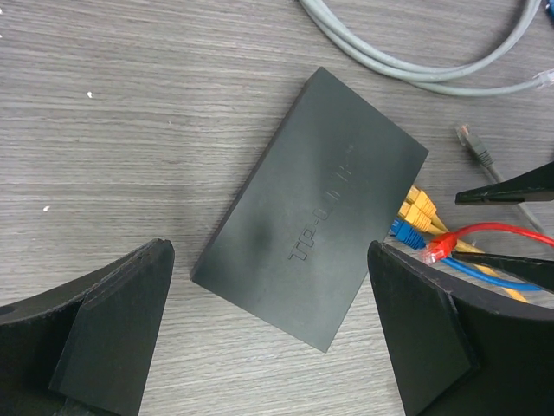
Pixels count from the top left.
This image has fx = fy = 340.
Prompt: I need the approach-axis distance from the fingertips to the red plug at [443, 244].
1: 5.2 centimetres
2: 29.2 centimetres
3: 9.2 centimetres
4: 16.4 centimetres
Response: 1

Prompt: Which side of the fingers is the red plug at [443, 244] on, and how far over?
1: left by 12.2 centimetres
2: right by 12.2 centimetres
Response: 2

